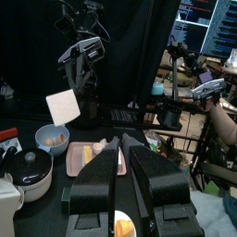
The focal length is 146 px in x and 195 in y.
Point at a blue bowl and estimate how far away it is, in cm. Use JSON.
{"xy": [52, 139], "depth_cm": 48.9}
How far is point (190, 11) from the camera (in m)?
1.165
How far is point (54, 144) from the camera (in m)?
0.472
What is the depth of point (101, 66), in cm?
64.6
